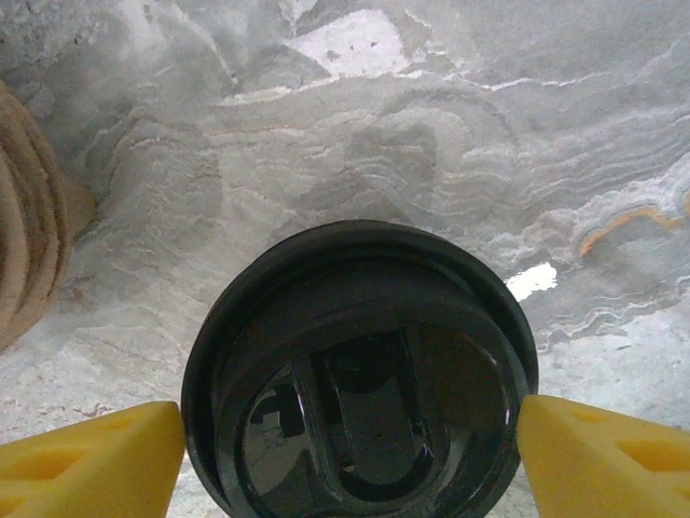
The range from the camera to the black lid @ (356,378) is 92 millimetres.
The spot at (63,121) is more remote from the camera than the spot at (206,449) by 42 millimetres.
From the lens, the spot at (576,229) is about 137 millimetres away.
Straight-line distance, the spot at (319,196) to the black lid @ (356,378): 70 millimetres.
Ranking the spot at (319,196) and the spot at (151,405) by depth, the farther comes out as the spot at (319,196).
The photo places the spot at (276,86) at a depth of 135 millimetres.
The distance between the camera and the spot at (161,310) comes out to 157 millimetres.
